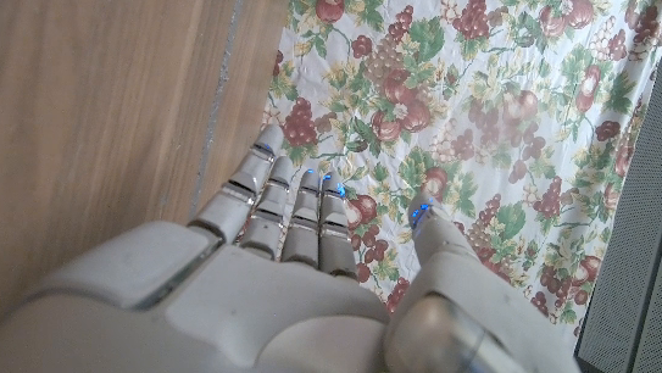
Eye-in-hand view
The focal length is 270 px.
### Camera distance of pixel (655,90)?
111.2 cm from the camera.

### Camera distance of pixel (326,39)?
55.6 cm from the camera.

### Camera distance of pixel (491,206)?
60.8 cm from the camera.

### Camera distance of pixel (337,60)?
56.0 cm from the camera.

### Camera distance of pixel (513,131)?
60.0 cm from the camera.

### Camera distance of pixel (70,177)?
13.2 cm from the camera.

